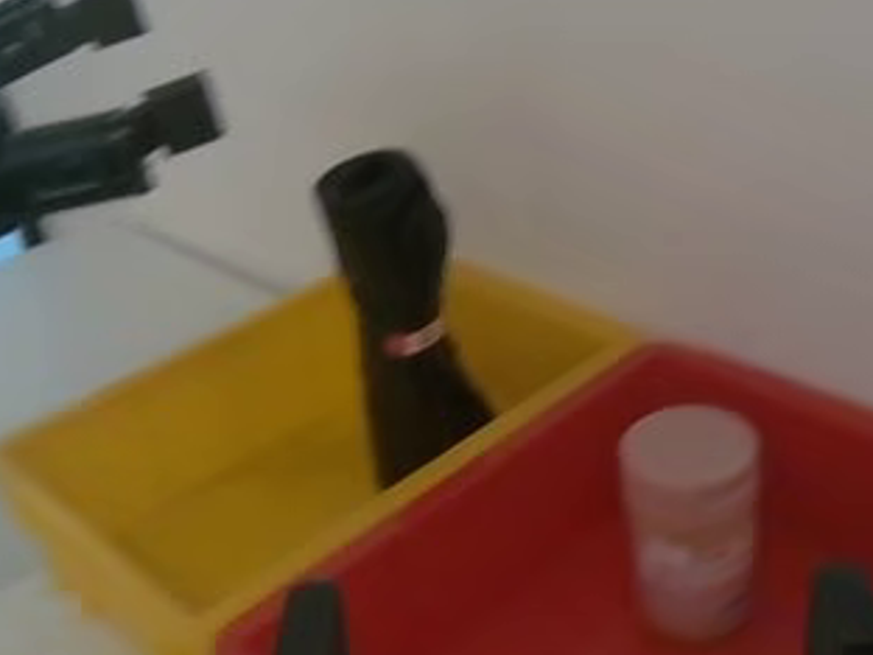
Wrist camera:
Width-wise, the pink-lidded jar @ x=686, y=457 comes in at 4.6 centimeters.
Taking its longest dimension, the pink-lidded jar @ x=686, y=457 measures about 8.9 centimeters.
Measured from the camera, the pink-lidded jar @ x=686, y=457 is 39.7 centimeters away.
